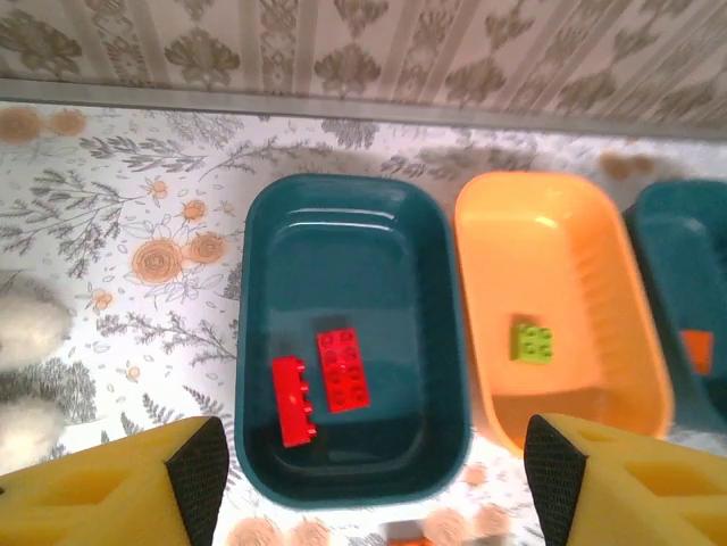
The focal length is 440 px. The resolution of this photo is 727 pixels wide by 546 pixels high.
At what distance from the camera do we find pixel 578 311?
0.435 meters

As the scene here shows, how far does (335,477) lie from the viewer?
341 millimetres

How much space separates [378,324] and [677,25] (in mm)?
414

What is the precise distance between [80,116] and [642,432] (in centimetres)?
56.2

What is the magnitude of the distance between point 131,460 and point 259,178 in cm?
37.4

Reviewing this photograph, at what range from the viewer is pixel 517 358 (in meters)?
0.392

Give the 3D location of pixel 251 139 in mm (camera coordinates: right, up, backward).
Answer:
(-113, 131, -432)

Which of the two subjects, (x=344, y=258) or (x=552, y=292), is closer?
(x=344, y=258)

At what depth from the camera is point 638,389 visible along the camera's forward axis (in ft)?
1.238

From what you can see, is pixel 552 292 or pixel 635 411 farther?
pixel 552 292

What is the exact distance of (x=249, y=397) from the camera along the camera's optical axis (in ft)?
1.026

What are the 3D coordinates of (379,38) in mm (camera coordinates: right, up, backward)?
(12, 223, -418)

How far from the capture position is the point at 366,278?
40.3 centimetres

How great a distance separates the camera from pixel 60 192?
1.242 ft

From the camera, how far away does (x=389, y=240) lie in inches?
16.42

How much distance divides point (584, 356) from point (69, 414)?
1.443ft

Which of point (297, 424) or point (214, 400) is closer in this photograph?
point (297, 424)
